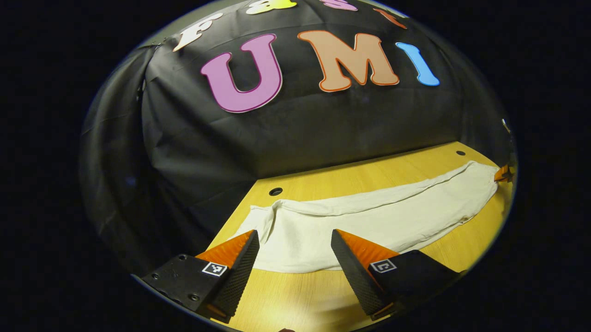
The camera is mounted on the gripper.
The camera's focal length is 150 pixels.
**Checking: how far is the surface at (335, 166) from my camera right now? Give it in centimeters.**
Approximately 59.7cm.

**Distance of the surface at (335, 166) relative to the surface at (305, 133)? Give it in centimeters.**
Approximately 21.1cm.

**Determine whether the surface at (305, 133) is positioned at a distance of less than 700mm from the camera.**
Yep.

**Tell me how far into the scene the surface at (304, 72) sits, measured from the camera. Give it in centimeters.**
Approximately 36.4cm.

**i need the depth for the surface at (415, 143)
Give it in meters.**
Approximately 0.474m.

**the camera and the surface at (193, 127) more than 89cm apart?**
Nope.

